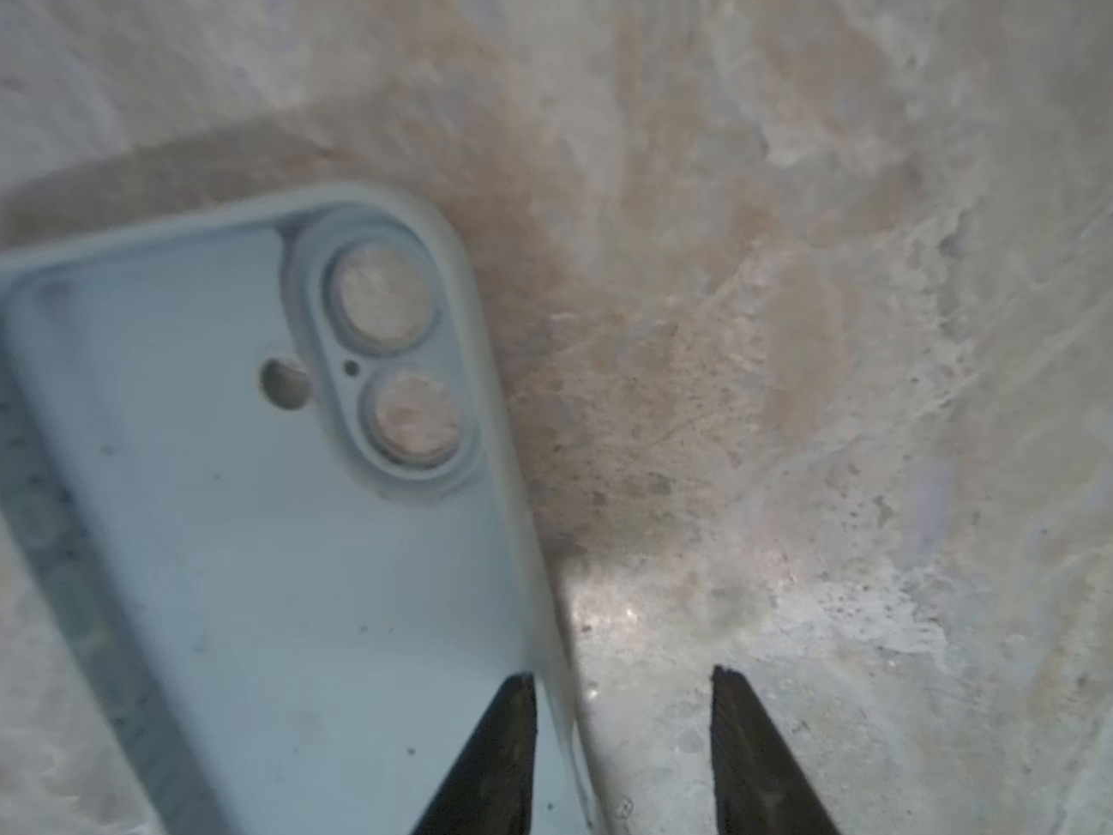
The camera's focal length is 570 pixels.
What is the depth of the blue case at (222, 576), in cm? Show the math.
Actual size ≈ 8.3 cm
Opposite edges: (57, 620), (525, 496)
Size in pixels = √((525 - 57)² + (620 - 496)²) = 484 px
Depth = focal length · actual size / size in pixels = 570 · 8.3 / 484 = 9.8 cm
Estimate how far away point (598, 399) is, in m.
0.10
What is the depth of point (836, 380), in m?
0.10
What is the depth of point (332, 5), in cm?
7.9
